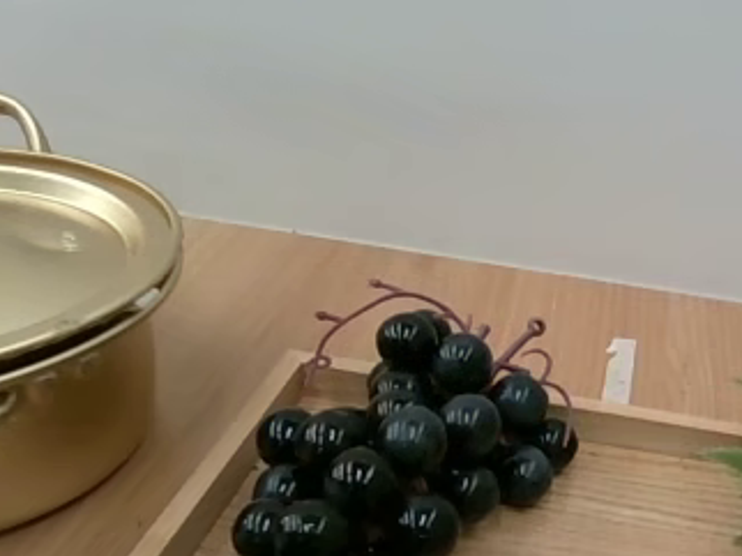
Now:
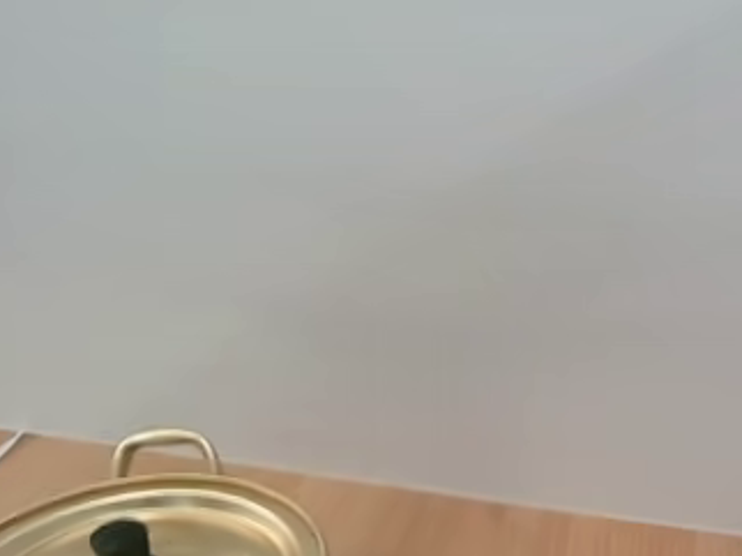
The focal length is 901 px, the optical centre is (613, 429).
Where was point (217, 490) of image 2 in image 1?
[38, 168]
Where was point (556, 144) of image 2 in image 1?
out of view
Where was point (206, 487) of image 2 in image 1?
[22, 165]
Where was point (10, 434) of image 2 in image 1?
out of view
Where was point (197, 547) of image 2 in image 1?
out of view
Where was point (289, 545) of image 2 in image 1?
[132, 227]
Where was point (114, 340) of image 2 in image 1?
out of view
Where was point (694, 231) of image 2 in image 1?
out of view
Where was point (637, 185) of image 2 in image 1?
out of view
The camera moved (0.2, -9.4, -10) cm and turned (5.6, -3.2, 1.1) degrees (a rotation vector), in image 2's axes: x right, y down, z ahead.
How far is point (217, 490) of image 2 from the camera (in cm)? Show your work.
In image 1: (38, 168)
Lens distortion: too large to triangulate
Depth ≈ 46.5 cm
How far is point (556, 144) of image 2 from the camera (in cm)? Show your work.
In image 1: out of view, so can't triangulate
Depth ≈ 47.1 cm
